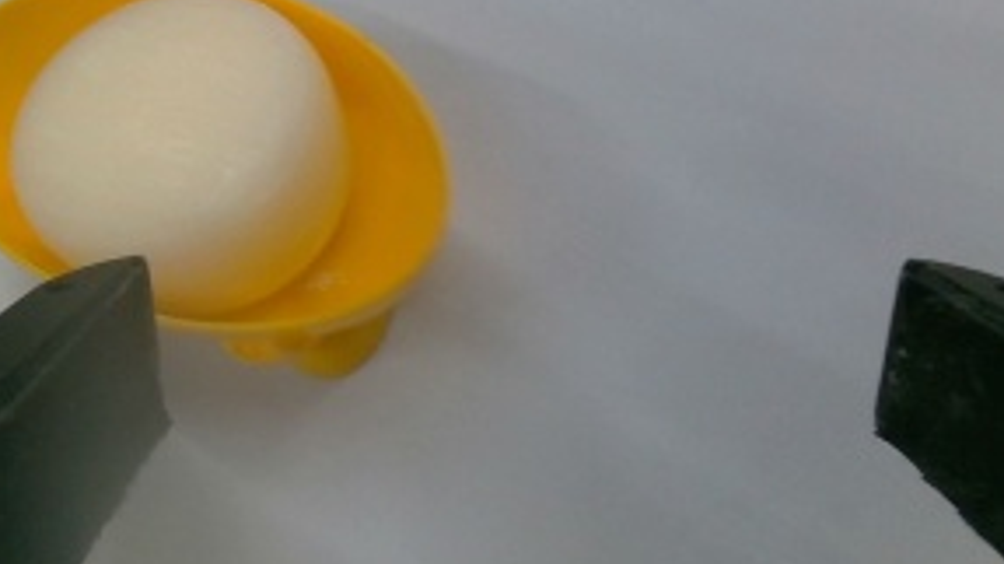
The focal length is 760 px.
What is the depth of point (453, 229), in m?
0.195
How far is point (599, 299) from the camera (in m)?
0.181
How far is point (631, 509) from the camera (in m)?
0.161
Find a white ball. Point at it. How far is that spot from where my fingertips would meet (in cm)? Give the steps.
Where the fingertips would meet: pixel (506, 292), depth ≈ 11.2 cm
White ball: pixel (176, 155), depth ≈ 13.8 cm
Ahead = object depth - fingertip depth = 13.8 - 11.2 = 2.6 cm
Right of the fingertips ≈ -5.8 cm
Down from the fingertips ≈ -2.3 cm
Total distance = √(ahead² + right² + down²) = √(2.6² + (-5.8)² + (-2.3)²) = 6.8 cm
